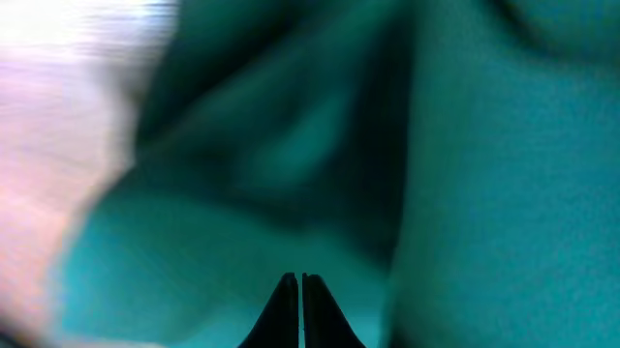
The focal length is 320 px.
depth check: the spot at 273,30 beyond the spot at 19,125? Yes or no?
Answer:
no
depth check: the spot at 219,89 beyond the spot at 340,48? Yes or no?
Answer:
yes
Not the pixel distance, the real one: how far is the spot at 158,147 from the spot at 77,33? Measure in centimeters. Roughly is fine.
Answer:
8
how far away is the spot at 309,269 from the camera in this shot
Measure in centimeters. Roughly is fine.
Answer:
16
